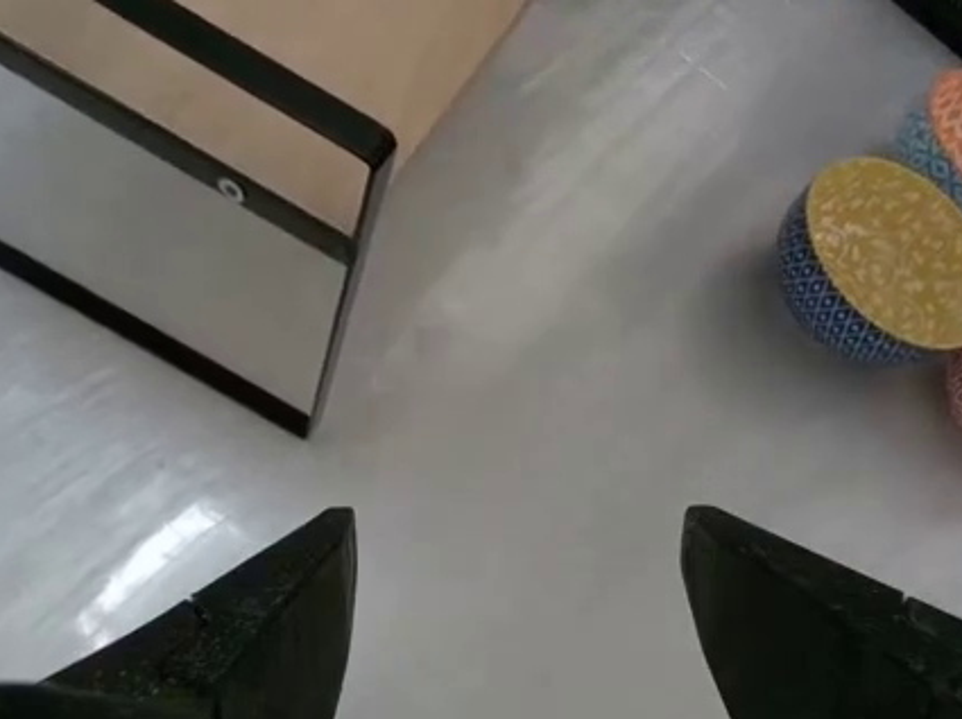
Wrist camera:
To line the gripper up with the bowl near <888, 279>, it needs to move 22.4 cm right.
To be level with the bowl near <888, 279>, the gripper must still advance 30.0 cm.
